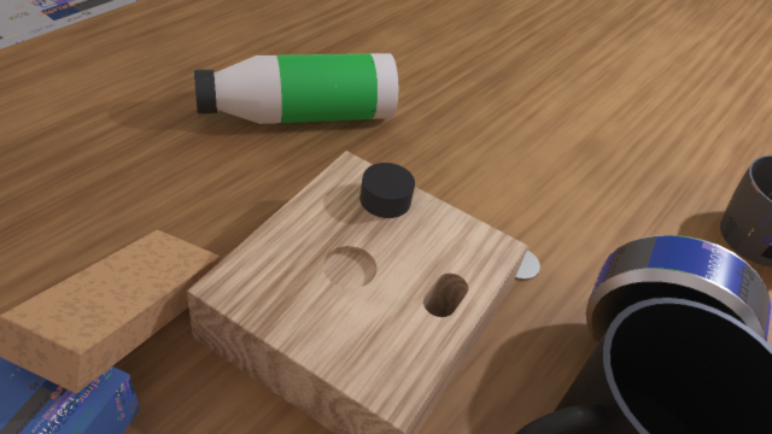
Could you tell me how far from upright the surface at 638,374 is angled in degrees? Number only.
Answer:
0
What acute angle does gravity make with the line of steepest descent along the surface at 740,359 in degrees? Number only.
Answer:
0
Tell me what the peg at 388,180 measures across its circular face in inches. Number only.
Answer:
1.2
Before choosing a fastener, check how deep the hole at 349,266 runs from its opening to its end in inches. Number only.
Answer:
0.2
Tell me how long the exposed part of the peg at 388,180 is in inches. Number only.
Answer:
0.6
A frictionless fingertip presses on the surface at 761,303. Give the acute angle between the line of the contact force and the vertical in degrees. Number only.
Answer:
42
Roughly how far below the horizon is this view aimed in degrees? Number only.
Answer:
46
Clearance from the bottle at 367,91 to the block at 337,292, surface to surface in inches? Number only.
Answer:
2.5
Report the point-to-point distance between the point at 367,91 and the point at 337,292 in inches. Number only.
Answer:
7.1
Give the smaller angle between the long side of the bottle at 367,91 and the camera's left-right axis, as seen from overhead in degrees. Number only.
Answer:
13
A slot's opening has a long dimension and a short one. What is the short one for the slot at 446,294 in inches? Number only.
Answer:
0.7
